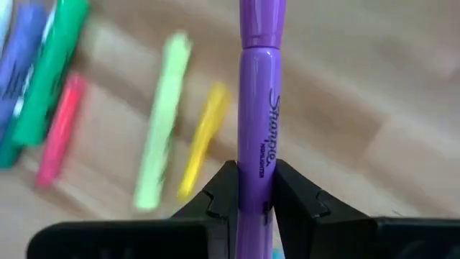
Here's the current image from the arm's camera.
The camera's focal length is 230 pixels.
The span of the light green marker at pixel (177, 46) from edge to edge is 1.6 centimetres.
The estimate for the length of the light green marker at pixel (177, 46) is 13.0 centimetres.
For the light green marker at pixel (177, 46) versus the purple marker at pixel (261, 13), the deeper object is the light green marker.
